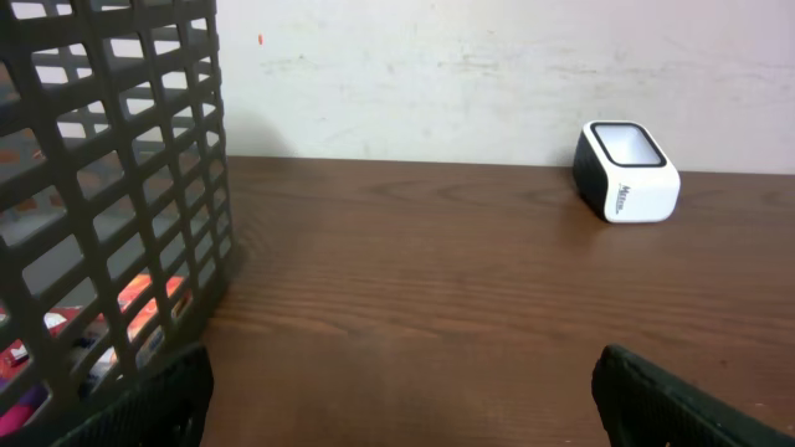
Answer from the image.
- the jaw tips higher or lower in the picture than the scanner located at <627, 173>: lower
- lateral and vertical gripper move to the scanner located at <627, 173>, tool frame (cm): 25 right; 7 down
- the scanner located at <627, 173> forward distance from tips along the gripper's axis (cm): 36
